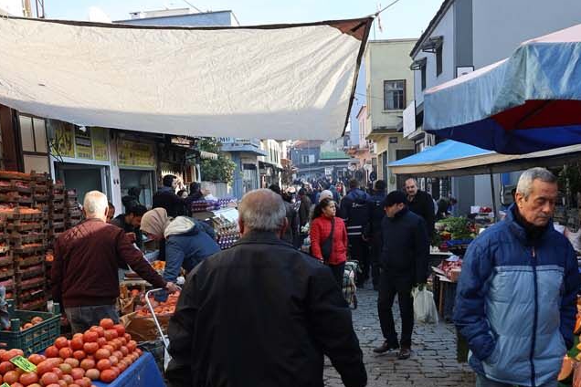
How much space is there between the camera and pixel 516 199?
385 cm

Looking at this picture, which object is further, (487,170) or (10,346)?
(487,170)

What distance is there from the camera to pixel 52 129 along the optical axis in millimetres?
13299

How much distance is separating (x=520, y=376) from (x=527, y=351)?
0.16 meters

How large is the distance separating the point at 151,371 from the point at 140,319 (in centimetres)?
104

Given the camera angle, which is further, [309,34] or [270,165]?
[270,165]

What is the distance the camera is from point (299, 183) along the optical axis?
3971 cm

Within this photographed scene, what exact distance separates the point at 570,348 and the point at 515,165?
8728 mm

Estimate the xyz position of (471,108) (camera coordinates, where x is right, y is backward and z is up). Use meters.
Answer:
(1.24, -4.48, 0.57)

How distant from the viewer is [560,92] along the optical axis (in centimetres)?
339

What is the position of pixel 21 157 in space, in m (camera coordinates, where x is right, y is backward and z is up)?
(-4.41, -11.92, 0.52)

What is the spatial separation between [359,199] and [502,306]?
949 cm

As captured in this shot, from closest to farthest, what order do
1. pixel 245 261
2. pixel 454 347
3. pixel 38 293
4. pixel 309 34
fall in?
pixel 245 261 → pixel 309 34 → pixel 454 347 → pixel 38 293

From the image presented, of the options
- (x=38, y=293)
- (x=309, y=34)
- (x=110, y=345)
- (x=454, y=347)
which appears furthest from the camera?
(x=38, y=293)

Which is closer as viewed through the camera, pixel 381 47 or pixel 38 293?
pixel 38 293

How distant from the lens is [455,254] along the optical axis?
11761 mm

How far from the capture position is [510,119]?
19.0 feet

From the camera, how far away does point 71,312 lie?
6.84 metres

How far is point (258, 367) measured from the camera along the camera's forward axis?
10.2ft

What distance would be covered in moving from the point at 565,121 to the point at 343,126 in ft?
8.49

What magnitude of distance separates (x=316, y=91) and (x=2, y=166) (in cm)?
653

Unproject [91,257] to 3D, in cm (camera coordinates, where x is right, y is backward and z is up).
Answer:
(-190, -673, -66)

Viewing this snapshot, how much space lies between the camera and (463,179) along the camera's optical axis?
29.7 meters
